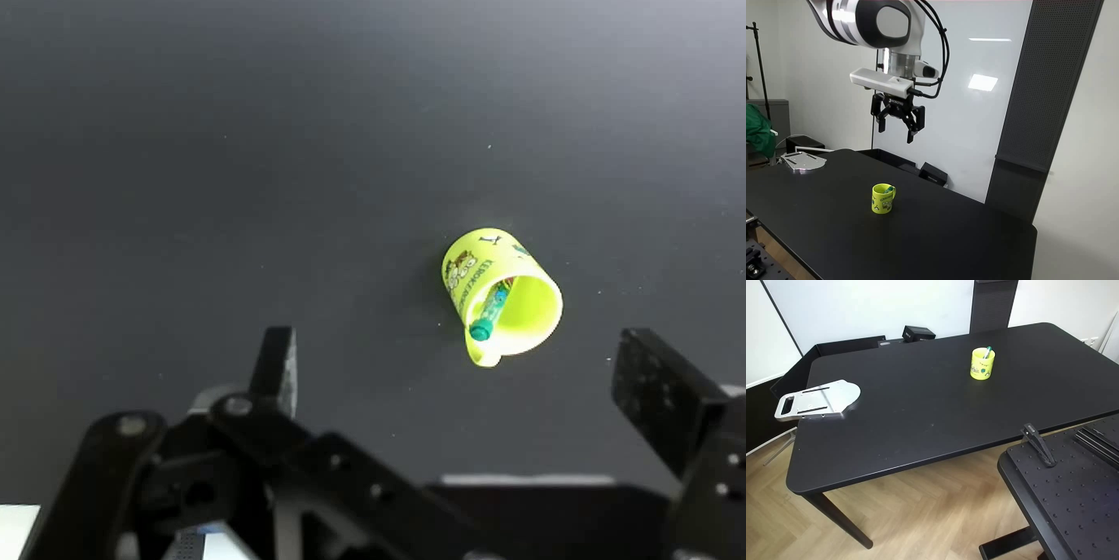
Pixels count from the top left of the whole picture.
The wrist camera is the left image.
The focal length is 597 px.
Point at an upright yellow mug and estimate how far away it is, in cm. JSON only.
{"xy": [525, 308], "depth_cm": 56.4}
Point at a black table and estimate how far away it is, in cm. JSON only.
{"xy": [213, 186], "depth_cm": 53.7}
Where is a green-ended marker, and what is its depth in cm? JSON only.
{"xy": [491, 310], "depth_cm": 52.6}
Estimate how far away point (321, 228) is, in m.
0.568
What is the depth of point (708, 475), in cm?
8.9
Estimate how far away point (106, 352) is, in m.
0.609
